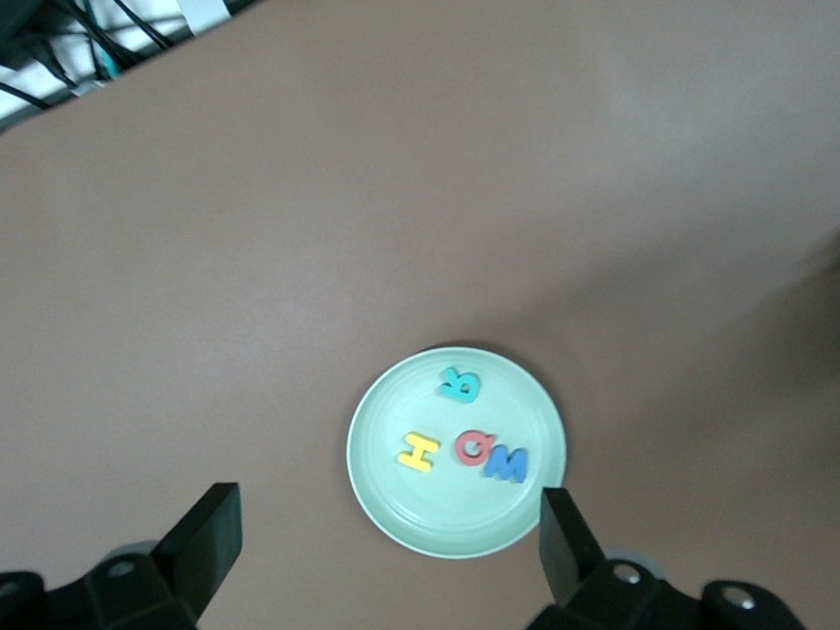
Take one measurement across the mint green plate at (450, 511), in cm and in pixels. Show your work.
Actual span ≈ 19.8 cm
Edges: (400, 542), (509, 361)
Span in pixels = √((509 - 400)² + (542 - 361)²) = 211 px
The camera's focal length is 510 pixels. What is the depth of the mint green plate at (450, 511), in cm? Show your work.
Distance = focal length × actual span / span in pixels = 510 × 19.8 / 211 = 47.9 cm
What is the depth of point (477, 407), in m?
0.483
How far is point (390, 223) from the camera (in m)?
0.476
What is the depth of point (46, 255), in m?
0.484
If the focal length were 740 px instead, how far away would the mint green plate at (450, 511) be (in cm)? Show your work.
Distance = focal length × actual span / span in pixels = 740 × 19.8 / 211 = 69.4 cm
